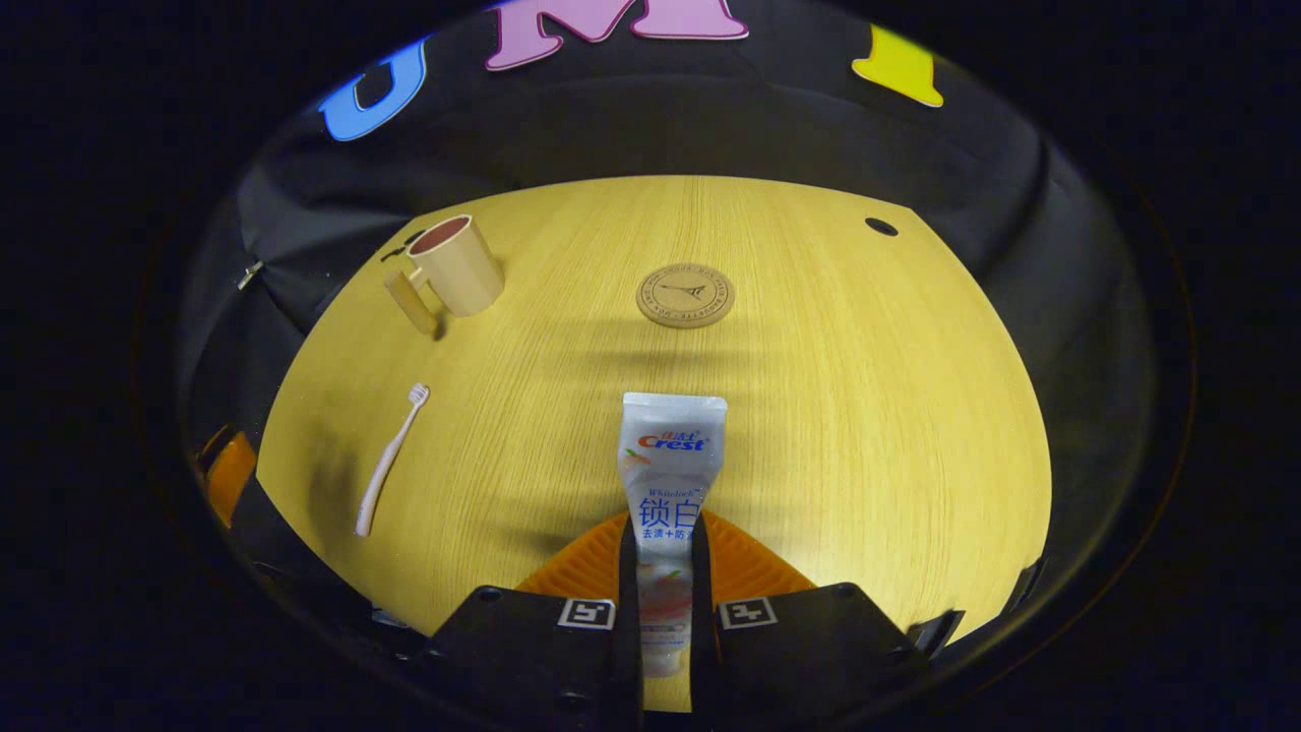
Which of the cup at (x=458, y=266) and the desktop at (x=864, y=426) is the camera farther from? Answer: cup
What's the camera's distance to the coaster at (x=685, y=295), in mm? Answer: 303
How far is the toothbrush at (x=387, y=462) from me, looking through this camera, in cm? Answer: 21.7
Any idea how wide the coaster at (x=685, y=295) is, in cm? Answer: 9.4
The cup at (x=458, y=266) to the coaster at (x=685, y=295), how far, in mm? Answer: 230
